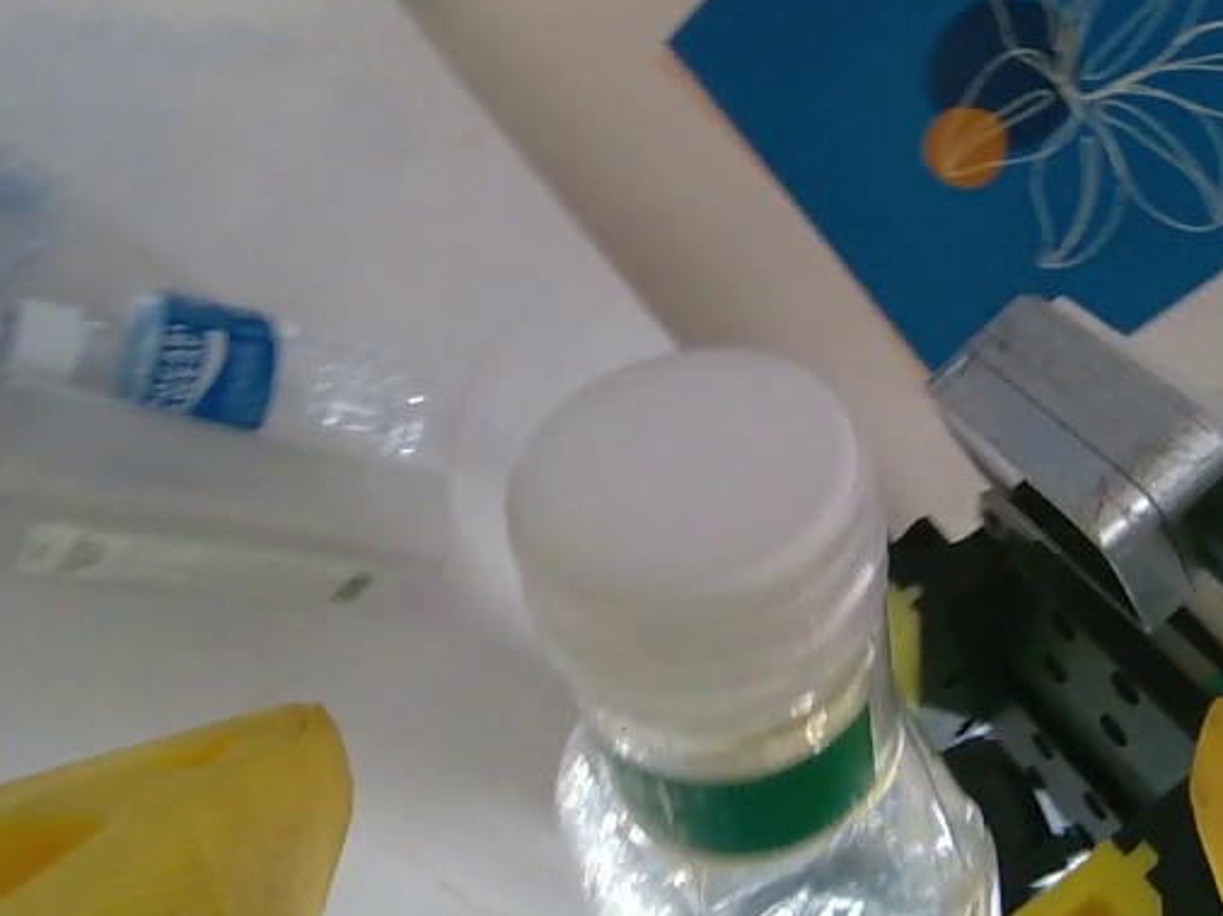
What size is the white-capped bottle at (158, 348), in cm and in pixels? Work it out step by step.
True size ≈ 17.8 cm
Edges: (9, 313), (425, 411)
Size in the image = sqrt((425 - 9)^2 + (411 - 313)^2) = 427 px
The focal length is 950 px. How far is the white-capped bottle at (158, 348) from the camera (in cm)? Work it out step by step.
Depth = focal length * true size / size in the image = 950 * 17.8 / 427 = 39.6 cm
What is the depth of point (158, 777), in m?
0.075
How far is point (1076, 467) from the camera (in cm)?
12.9
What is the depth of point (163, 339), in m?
0.370
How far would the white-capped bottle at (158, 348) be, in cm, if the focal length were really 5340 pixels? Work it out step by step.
Depth = focal length * true size / size in the image = 5340 * 17.8 / 427 = 222.6 cm
